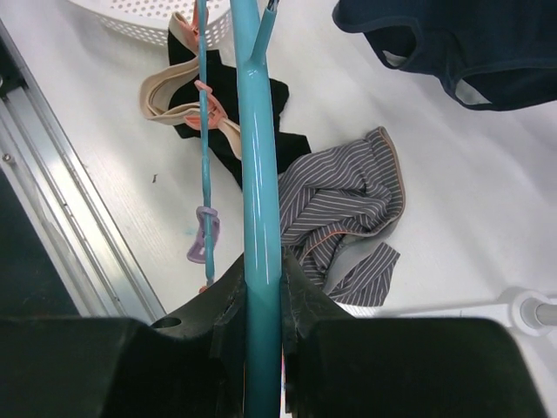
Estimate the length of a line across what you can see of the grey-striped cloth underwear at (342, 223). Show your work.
Physical size ≈ 19.5 cm
Edge pixels: (339, 147), (347, 303)
Apparent size = √((347 - 339)² + (303 - 147)²) = 156 px
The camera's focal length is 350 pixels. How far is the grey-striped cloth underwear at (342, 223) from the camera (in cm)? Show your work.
Depth = focal length · physical size / apparent size = 350 · 19.5 / 156 = 43.8 cm
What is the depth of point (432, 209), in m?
0.456
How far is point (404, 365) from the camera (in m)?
0.032
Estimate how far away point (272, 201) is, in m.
0.113
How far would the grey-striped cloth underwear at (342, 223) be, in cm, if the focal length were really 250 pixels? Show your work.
Depth = focal length · physical size / apparent size = 250 · 19.5 / 156 = 31.2 cm
